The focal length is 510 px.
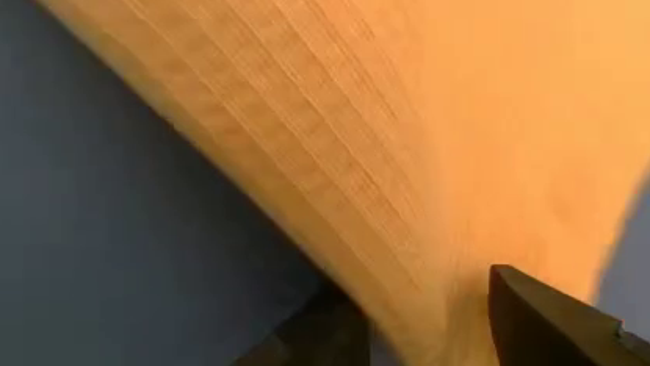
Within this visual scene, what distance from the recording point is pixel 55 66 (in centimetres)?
8.2

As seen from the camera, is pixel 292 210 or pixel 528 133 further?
pixel 528 133

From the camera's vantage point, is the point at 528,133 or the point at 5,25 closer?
the point at 5,25

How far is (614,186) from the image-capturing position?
5.72 inches

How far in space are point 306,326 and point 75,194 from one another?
43 mm

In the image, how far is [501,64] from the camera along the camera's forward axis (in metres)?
0.117

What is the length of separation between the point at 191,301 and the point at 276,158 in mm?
33

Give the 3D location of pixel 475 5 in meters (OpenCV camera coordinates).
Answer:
(0.034, -0.040, 0.112)

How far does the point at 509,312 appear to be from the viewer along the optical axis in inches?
3.41

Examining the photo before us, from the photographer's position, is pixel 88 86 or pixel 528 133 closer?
pixel 88 86

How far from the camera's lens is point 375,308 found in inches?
3.77

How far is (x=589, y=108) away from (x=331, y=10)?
0.287 ft

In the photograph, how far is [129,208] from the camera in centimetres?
9.0

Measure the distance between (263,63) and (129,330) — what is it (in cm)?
5.2

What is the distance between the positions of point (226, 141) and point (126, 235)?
2.5cm

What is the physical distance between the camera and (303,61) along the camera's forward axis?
0.278ft

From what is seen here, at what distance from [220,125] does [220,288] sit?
0.033 meters

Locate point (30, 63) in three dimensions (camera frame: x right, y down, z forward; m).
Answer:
(-0.044, -0.018, 0.081)

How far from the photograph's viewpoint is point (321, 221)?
91 millimetres

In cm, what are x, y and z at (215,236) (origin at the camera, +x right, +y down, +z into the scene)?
(-2.0, 1.0, 9.7)

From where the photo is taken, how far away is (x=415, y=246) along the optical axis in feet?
0.322
